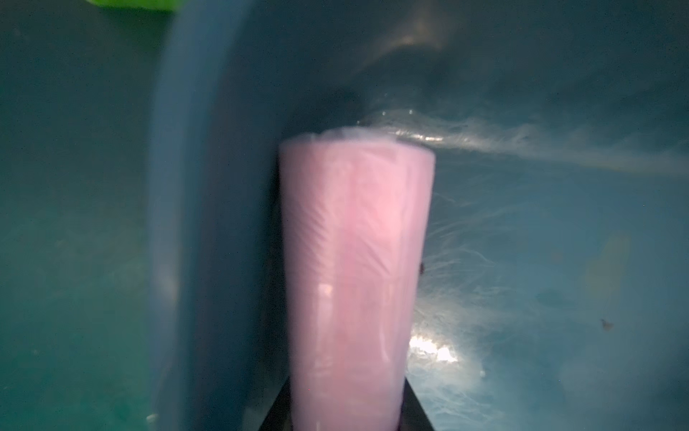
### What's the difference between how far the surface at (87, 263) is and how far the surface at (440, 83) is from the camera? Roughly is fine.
3 centimeters

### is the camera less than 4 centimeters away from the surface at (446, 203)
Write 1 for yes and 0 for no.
0

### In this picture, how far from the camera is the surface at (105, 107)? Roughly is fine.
10 centimeters

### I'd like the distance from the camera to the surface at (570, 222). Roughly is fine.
10 centimeters

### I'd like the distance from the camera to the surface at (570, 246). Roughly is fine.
10 centimeters

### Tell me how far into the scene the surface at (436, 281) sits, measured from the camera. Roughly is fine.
11 centimeters

